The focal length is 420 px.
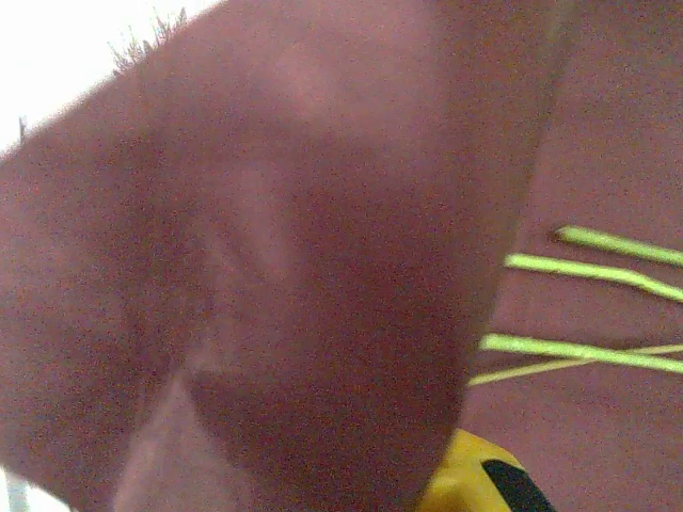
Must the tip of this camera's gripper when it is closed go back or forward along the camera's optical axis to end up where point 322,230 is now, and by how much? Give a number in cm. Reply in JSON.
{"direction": "forward", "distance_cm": 5.7}

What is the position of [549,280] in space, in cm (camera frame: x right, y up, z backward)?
(9.0, -1.1, -18.2)

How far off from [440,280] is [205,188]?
3.69 inches

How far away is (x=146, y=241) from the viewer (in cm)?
13.3

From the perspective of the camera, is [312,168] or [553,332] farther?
[553,332]

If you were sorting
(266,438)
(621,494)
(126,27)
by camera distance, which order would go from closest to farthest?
(266,438)
(126,27)
(621,494)

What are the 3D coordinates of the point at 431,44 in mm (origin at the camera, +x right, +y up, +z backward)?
(34, 84, -164)

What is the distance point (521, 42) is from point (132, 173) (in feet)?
0.54

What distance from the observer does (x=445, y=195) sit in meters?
0.17

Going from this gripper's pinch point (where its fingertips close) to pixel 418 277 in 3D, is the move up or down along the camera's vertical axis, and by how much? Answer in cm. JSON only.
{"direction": "up", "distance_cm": 2.7}

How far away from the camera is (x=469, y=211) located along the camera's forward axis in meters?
0.17

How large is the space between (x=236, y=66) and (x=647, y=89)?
0.20 metres

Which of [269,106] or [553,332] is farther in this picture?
[553,332]

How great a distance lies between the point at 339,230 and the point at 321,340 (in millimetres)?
40

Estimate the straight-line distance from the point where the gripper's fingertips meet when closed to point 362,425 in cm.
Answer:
1.9

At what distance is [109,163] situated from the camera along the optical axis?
0.424 feet

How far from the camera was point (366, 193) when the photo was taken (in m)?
0.15

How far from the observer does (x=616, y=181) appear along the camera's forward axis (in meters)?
0.19

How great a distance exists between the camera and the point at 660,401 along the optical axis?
0.20 m

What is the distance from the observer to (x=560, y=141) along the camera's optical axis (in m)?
0.18

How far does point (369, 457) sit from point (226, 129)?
114mm

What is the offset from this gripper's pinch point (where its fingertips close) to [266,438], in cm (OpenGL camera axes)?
(-1.5, 0.4, 2.2)

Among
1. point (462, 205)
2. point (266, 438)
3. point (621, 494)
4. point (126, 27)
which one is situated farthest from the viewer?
point (621, 494)

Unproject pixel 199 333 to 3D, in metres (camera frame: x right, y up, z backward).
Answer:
(-0.048, -0.025, -0.136)

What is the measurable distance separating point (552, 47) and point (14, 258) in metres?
0.22

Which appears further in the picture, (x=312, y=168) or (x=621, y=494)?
(x=621, y=494)

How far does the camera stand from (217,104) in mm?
140
